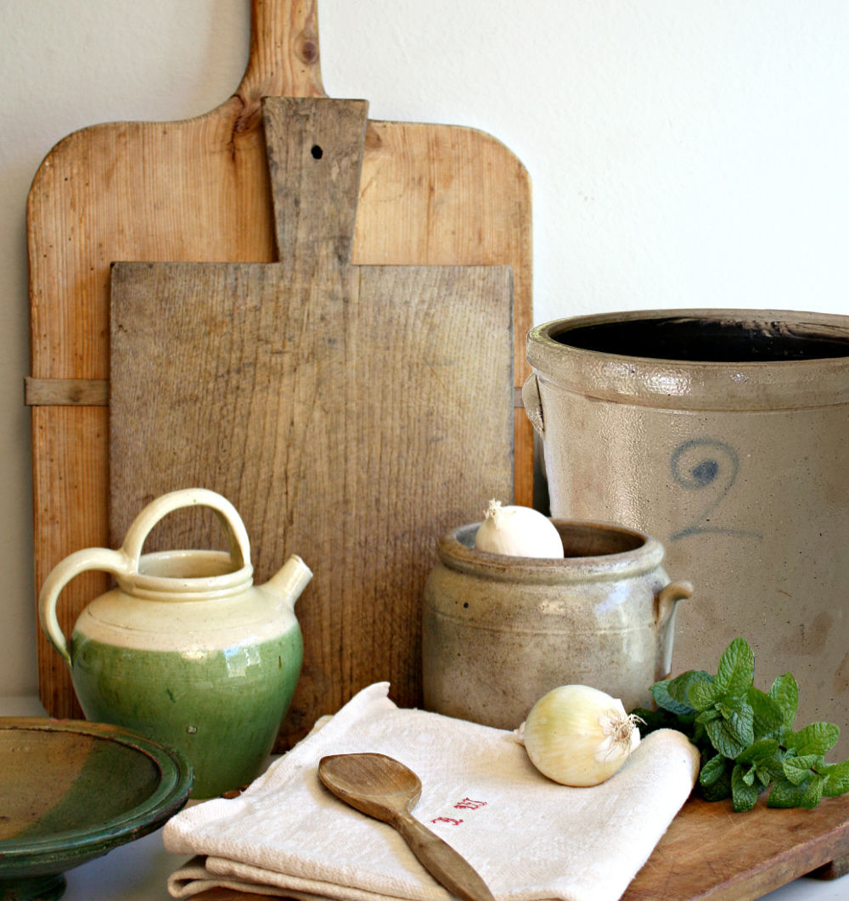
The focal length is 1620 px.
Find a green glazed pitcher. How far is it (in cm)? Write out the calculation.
Pixel: (185, 645)
Edges: (122, 545), (263, 761)
Apparent size = √((263 − 122)² + (761 − 545)²) = 258 px
True size ≈ 17.0 cm
Depth = focal length × true size ÷ apparent size = 1620 × 17.0 ÷ 258 = 106.7 cm
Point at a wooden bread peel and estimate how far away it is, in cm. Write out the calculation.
Pixel: (317, 409)
Edges: (267, 103), (393, 697)
Apparent size = √((393 − 267)² + (697 − 103)²) = 607 px
True size ≈ 46.4 cm
Depth = focal length × true size ÷ apparent size = 1620 × 46.4 ÷ 607 = 123.8 cm
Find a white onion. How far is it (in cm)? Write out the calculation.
Pixel: (579, 735)
Edges: (519, 732), (639, 738)
Apparent size = √((639 − 519)² + (738 − 732)²) = 120 px
True size ≈ 7.2 cm
Depth = focal length × true size ÷ apparent size = 1620 × 7.2 ÷ 120 = 97.2 cm
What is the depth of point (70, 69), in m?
1.251
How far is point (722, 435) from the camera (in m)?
1.090
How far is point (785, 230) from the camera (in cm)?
140.8
